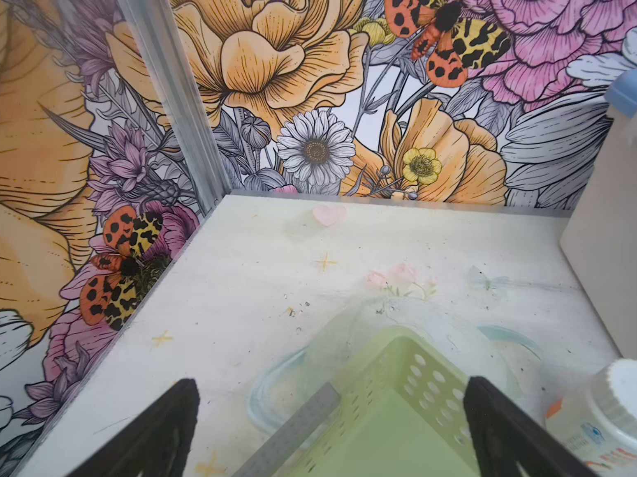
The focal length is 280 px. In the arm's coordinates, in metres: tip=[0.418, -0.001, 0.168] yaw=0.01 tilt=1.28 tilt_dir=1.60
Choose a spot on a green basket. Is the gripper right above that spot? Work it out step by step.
Green basket: at (396, 442)
Going straight down, the gripper lands at: (348, 476)
Gap right in the picture ≈ 0.038 m
Gap up in the picture ≈ 0.019 m
Picture right, in the arm's axes = (cos(yaw), sin(yaw)) = (cos(0.01), sin(0.01)) = (1.000, 0.010)
Picture up, in the arm's axes = (-sin(yaw), cos(yaw)) = (-0.010, 1.000)
Move = gap right · picture right + gap up · picture up = 0.038 · (1.000, 0.010) + 0.019 · (-0.010, 1.000) = (0.038, 0.019) m
New position = tip + move = (0.418, -0.001) + (0.038, 0.019) = (0.456, 0.018) m
Length of the move = √(0.038² + 0.019²) = 0.042 m
Lined up (within 0.02 m)? 0.042 ≥ 0.02, so no
